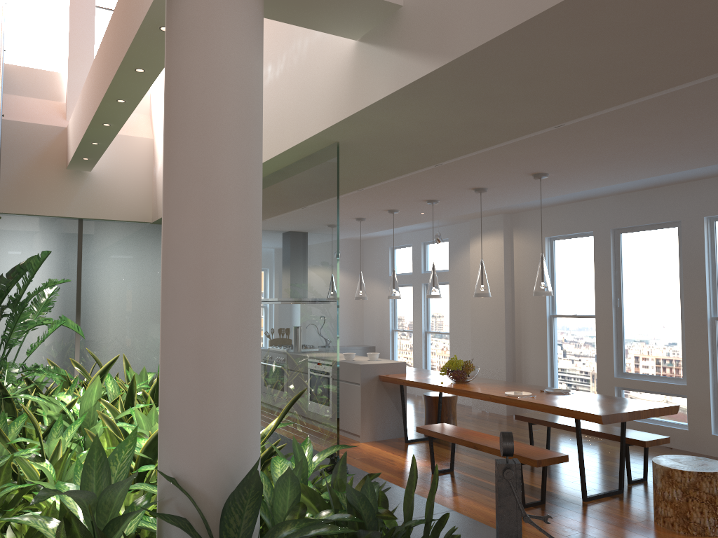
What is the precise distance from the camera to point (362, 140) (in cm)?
305

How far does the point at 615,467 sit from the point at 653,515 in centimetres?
131

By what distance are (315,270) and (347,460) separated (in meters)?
3.20

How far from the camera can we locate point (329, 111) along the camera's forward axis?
9.28 feet

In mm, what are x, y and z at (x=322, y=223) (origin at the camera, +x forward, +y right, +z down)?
(3175, -184, -231)

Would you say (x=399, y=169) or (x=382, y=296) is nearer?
(x=399, y=169)

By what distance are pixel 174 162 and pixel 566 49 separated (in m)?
1.30

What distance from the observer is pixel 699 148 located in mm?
4250

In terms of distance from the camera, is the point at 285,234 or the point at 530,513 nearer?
the point at 285,234

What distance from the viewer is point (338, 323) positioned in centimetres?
302

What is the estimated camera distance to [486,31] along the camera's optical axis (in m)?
1.92

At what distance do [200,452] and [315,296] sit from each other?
142 centimetres

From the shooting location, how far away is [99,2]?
7201 mm

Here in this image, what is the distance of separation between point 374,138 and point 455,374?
356 cm

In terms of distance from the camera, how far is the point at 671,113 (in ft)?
11.4

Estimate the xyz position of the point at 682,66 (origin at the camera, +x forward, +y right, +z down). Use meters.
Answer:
(2.12, 1.10, -0.69)

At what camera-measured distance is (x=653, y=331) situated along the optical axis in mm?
6678

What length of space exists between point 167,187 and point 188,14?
21.9 inches

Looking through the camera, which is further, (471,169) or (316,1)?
(471,169)

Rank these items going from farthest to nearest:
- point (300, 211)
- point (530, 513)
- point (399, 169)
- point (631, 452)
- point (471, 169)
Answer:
point (631, 452) → point (471, 169) → point (530, 513) → point (399, 169) → point (300, 211)

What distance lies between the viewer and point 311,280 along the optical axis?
3.27 m

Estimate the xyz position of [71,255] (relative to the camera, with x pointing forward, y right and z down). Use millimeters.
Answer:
(5710, -2643, -126)

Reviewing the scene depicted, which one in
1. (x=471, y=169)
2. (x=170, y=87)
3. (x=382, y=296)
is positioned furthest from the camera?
(x=382, y=296)
